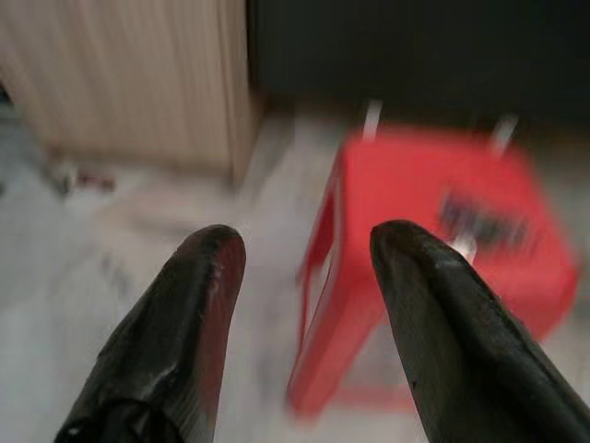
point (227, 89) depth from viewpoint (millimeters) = 870
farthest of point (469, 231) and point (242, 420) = point (242, 420)
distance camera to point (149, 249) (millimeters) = 941
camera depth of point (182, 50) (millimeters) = 812
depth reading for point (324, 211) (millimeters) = 671
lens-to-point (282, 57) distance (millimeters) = 964
